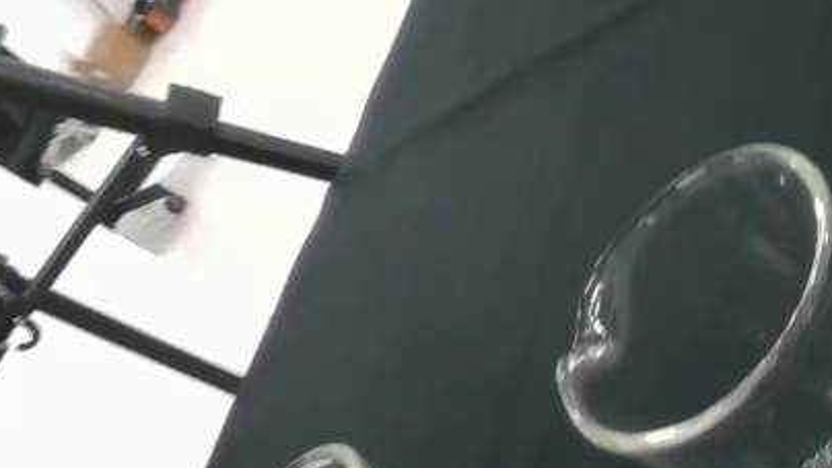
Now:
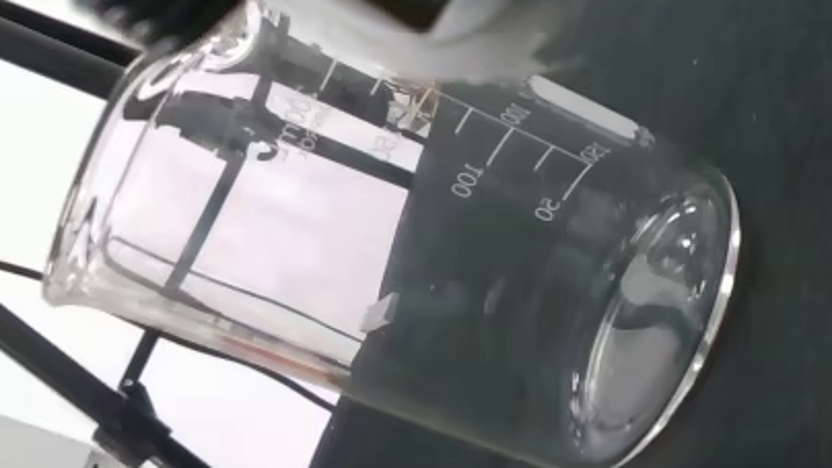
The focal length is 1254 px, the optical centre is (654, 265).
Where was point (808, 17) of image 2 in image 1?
out of view
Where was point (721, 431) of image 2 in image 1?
out of view
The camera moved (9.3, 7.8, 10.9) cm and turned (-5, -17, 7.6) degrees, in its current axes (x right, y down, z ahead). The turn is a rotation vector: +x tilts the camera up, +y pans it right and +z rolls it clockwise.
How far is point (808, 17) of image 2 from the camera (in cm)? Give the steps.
Match in image 1: out of view, so can't triangulate
Depth ≈ 23.1 cm
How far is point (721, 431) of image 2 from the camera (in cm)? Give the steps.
Match in image 1: out of view, so can't triangulate
Depth ≈ 19.4 cm
